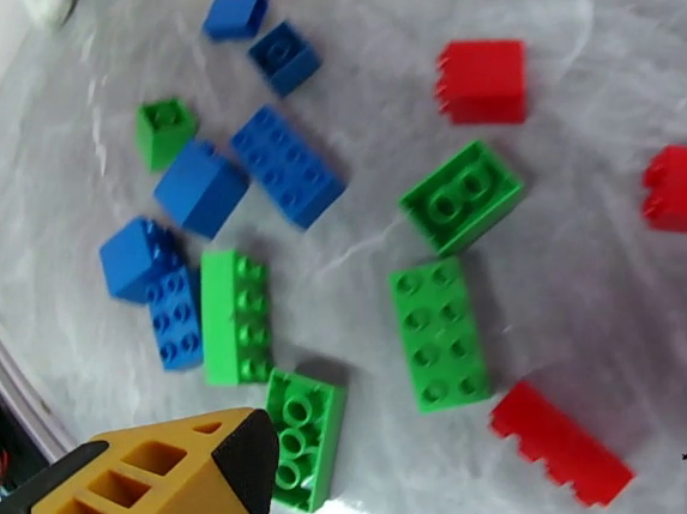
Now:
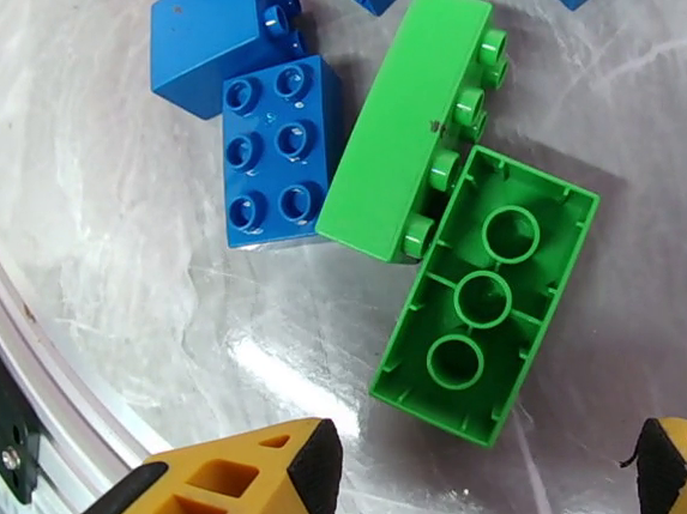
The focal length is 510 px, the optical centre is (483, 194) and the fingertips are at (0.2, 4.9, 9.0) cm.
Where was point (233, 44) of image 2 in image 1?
[142, 270]
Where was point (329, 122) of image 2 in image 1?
[194, 302]
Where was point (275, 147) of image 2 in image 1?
[173, 318]
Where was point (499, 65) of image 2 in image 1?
[254, 277]
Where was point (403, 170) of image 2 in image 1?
[227, 339]
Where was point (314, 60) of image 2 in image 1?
[183, 271]
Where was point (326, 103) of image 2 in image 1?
[192, 292]
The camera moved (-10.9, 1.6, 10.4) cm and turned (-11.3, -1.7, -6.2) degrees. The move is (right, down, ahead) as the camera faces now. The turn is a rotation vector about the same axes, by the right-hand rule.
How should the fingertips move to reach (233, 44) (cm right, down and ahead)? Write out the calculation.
In image 1: (142, 270)
Lens distortion: too large to triangulate
Estimated depth ≈ 11.5 cm
Right of the camera ≈ -6.5 cm
Down from the camera ≈ -3.9 cm
From the fingertips = (right, down, depth) − fingertips = (-6.5, -3.9, 11.5) − (0.2, 4.9, 9.0) = (-6.7, -8.8, 2.5) cm
Between the fingers? no
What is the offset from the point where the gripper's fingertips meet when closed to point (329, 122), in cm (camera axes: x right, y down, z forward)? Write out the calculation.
In image 1: (194, 302)
Lens distortion: too large to triangulate
Estimated depth ≈ 12.6 cm
Right of the camera ≈ -4.0 cm
Down from the camera ≈ -1.8 cm
From the fingertips = (right, down, depth) − fingertips = (-4.0, -1.8, 12.6) − (0.2, 4.9, 9.0) = (-4.2, -6.7, 3.6) cm
Between the fingers? no
